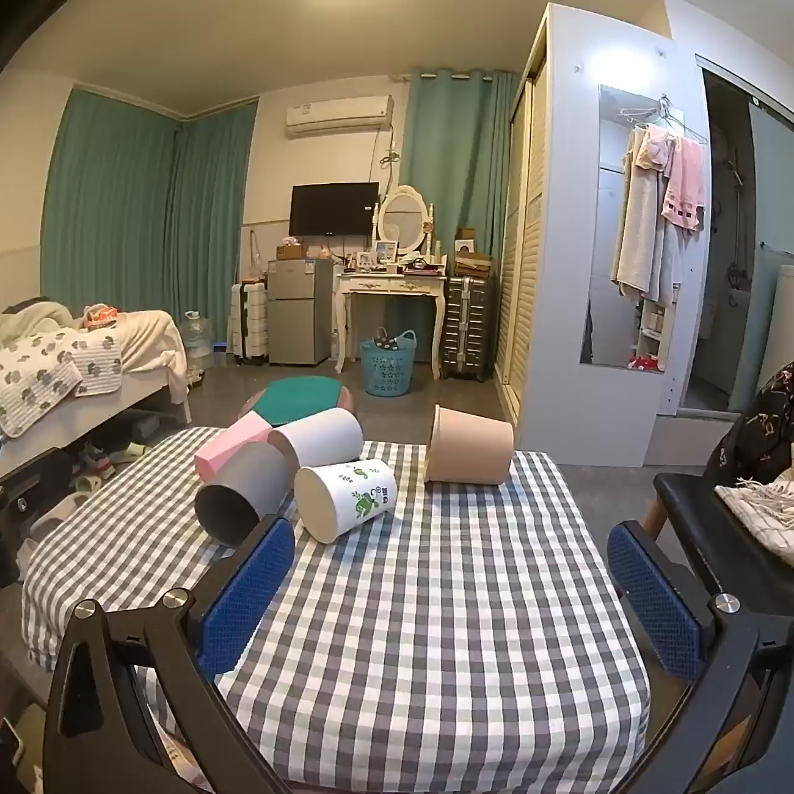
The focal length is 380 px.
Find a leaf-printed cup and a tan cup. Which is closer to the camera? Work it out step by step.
Leaf-printed cup: pixel (346, 498), depth ~ 30.2 cm
Tan cup: pixel (471, 446), depth ~ 39.0 cm
Depths: 30.2 < 39.0
Closer to the camera: leaf-printed cup
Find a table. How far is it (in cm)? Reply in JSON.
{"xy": [440, 611], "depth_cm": 25.4}
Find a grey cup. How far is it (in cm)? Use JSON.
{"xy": [243, 491], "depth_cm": 27.4}
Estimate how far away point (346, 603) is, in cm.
24.9
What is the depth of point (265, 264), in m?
2.758
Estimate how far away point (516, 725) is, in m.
0.164
